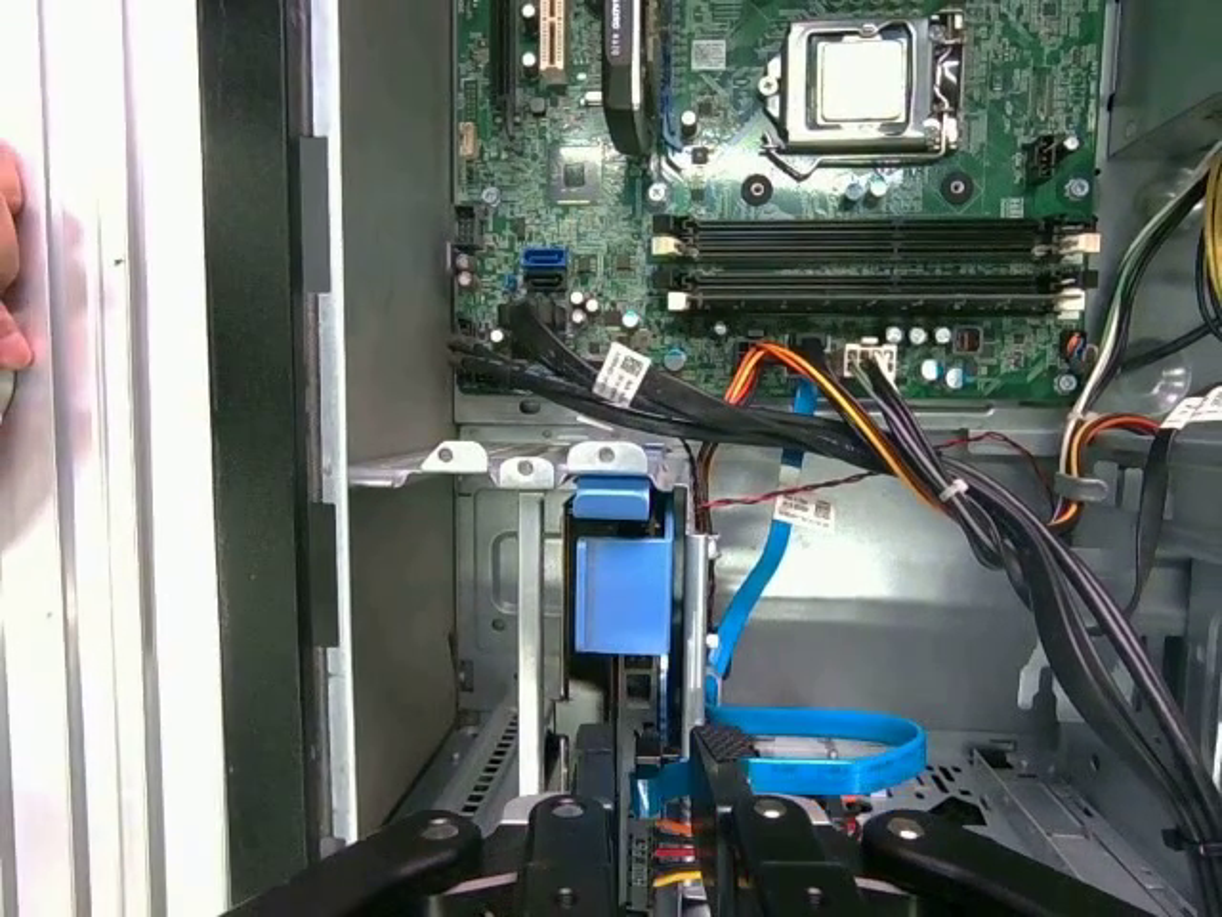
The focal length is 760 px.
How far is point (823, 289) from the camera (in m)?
0.290
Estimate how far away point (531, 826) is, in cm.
11.2
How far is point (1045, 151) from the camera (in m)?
0.279
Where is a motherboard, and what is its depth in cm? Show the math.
Position in the image: (854, 180)
Opposite edges: (456, 192), (1093, 202)
Span in the image = √((1093 - 456)² + (202 - 192)²) = 637 px
Actual span ≈ 24.8 cm
Distance = focal length · actual span / span in the image = 760 · 24.8 / 637 = 29.6 cm
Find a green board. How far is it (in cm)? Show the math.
Position in the image: (1033, 56)
Opposite edges: (457, 201), (1093, 201)
Span in the image = 1093 - 457 = 636 px
Actual span ≈ 24.7 cm
Distance = focal length · actual span / span in the image = 760 · 24.7 / 636 = 29.5 cm
